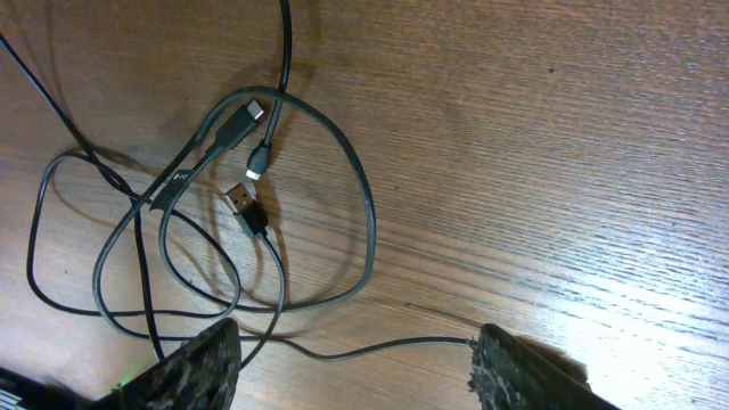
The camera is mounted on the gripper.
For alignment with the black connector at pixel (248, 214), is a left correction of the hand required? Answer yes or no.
Yes

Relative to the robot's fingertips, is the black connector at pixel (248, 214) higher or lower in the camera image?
The black connector at pixel (248, 214) is higher in the camera image.

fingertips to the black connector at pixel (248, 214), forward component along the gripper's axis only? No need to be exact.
12 centimetres more.

